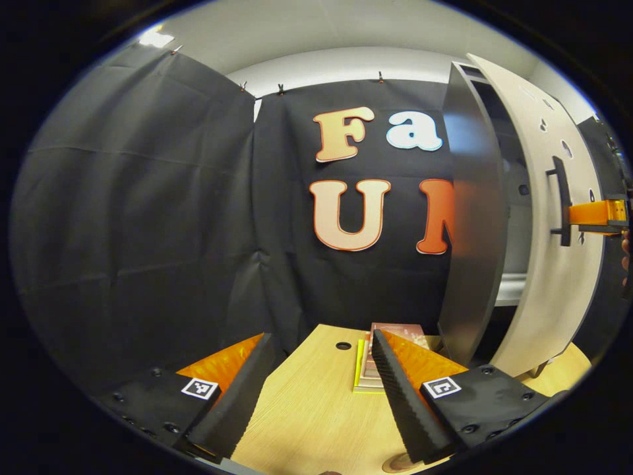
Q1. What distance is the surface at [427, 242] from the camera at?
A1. 71.1 centimeters

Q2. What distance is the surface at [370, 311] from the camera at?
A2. 81.9 centimeters

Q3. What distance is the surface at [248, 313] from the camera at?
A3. 83.2 centimeters

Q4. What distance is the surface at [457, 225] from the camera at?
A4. 54.2 centimeters

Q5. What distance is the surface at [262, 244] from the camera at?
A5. 93.3 centimeters

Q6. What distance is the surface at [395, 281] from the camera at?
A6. 77.3 centimeters

